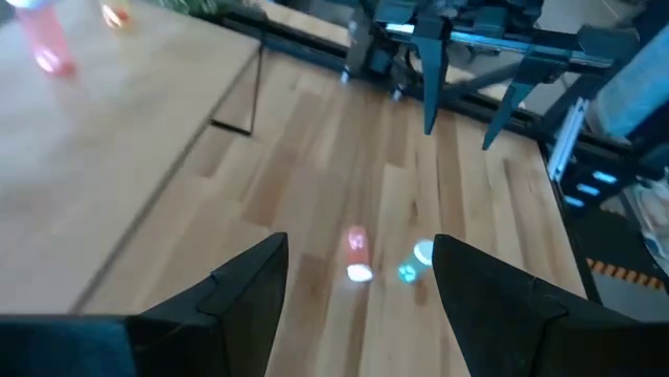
Prompt: From where the fingers are now, what move reaches the pink bottle seen at [47, 47]? Give all three directions. Use a full sentence.
Response: The hand-frame displacement from the fingertips to the pink bottle seen at [47, 47] is 23.8 cm to the left, 7.1 cm up and 18.9 cm forward.

